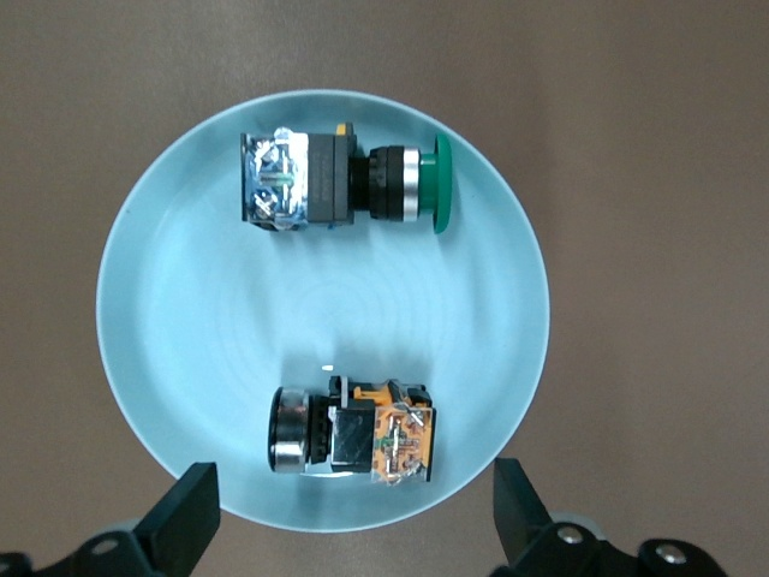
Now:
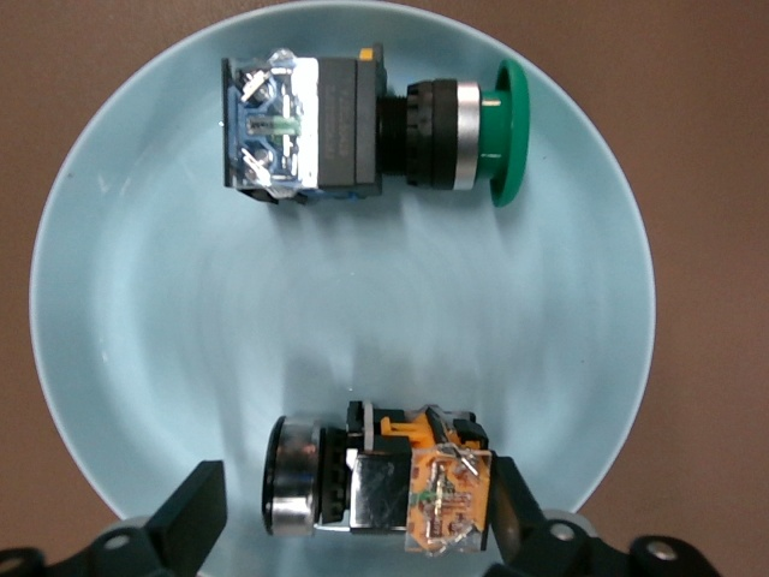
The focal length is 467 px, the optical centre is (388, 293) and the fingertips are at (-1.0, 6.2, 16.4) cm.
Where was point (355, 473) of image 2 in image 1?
[334, 424]
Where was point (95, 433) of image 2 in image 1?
[139, 397]
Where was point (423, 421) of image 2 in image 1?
[385, 389]
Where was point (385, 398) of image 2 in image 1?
[358, 375]
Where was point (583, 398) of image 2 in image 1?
[504, 372]
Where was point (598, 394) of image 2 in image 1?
[514, 369]
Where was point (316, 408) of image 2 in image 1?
[306, 381]
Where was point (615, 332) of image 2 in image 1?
[524, 323]
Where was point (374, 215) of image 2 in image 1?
[348, 238]
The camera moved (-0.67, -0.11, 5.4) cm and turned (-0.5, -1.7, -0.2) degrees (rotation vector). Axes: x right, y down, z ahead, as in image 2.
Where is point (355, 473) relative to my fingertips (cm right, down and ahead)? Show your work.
Match in image 1: (334, 424)
Lens distortion: small
Corrected for the turn = (334, 424) rotated by (0.5, 1.7, 0.2) degrees = (348, 419)
Parallax in y = 419 - 473 = -54 px
Pixels from centre = 419 - 293 = 126 px
Depth = (focal length · move down - pixels from centre · move ahead) / parallax = (467 · (-0.11) - 126 · 5.4) / (-54) = (-51.37 - 680.4) / (-54) = -731.77 / (-54) = 13.6 cm
Right of the camera = (x - centre x) · depth / focal length = (355 - 388) · 13.6 / 467 = -1.0 cm
Down from the camera = (y - centre y) · depth / focal length = (473 - 293) · 13.6 / 467 = 5.2 cm
Offset = (right, down, depth) - fingertips = (-1.0, 5.2, 13.6) - (-1.0, 6.2, 16.4) = (0.0, -1.0, -2.8) cm
Would the fingertips close on that exact spot? maybe
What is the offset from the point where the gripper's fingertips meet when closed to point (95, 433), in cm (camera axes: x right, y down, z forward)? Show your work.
Match in image 1: (139, 397)
Lens distortion: small
Corrected for the turn = (139, 397) rotated by (0.5, 1.7, 0.2) degrees = (157, 390)
Parallax in x = 157 - 95 = 62 px
Pixels from centre = 157 - 388 = -231 px
Depth = (focal length · move right - pixels from centre · move ahead) / parallax = (467 · (-0.67) - (-231) · 5.4) / 62 = (-312.89 - (-1247.4)) / 62 = 934.51 / 62 = 15.1 cm
Right of the camera = (x - centre x) · depth / focal length = (95 - 388) · 15.1 / 467 = -9.5 cm
Down from the camera = (y - centre y) · depth / focal length = (433 - 293) · 15.1 / 467 = 4.5 cm
Offset = (right, down, depth) - fingertips = (-9.5, 4.5, 15.1) - (-1.0, 6.2, 16.4) = (-8.5, -1.7, -1.3) cm
Would the fingertips close on that exact spot? no
